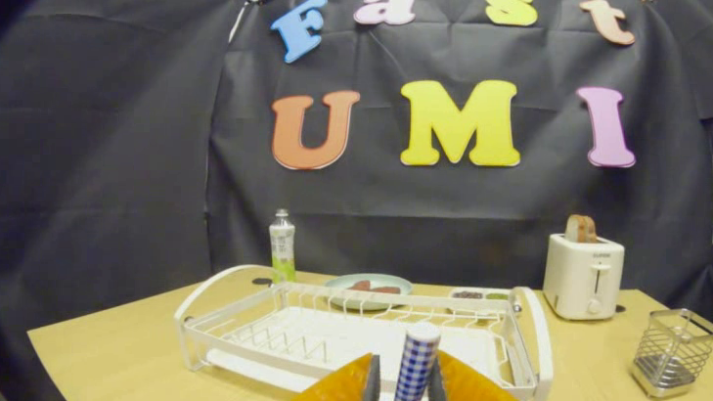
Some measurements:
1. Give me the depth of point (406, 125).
36.9 inches.
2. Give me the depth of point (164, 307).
20.8 inches.
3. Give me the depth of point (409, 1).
37.8 inches.
